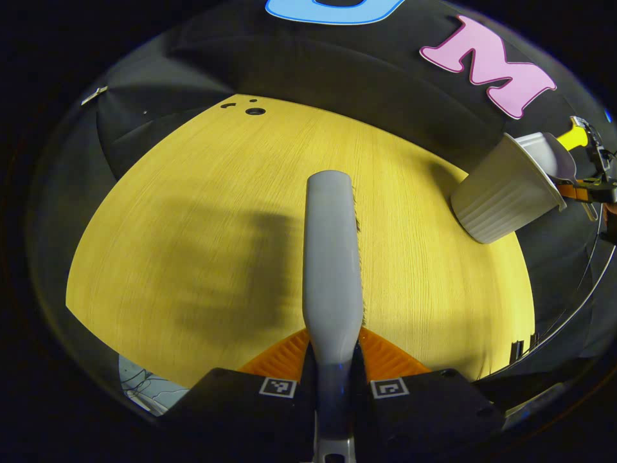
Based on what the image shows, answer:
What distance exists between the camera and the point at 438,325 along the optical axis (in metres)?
0.238

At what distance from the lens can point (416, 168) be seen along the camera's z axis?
464 mm

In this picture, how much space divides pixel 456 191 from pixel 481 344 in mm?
406

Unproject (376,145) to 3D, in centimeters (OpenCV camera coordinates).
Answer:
(17.2, -26.1, 48.0)

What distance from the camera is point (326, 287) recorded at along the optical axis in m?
0.110

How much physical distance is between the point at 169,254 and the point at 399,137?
0.686m

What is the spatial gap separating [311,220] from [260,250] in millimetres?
144

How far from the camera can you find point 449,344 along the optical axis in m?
0.220

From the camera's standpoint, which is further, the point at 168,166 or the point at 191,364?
the point at 168,166

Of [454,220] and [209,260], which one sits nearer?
[209,260]

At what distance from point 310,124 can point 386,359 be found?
55.4cm

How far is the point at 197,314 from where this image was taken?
196mm

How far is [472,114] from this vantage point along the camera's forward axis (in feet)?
1.124

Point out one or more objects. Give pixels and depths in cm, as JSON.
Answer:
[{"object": "small grey plastic broom", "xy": [331, 256], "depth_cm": 11.8}, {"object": "yellow wood-grain desktop", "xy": [195, 256], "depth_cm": 23.5}]

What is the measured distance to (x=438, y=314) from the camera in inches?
9.80

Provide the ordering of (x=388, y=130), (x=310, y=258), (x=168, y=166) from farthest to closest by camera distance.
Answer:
(x=388, y=130) > (x=168, y=166) > (x=310, y=258)

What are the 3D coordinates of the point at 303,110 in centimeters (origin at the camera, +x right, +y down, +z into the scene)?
(-2.9, -40.7, 51.7)

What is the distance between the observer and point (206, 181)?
30.4 cm
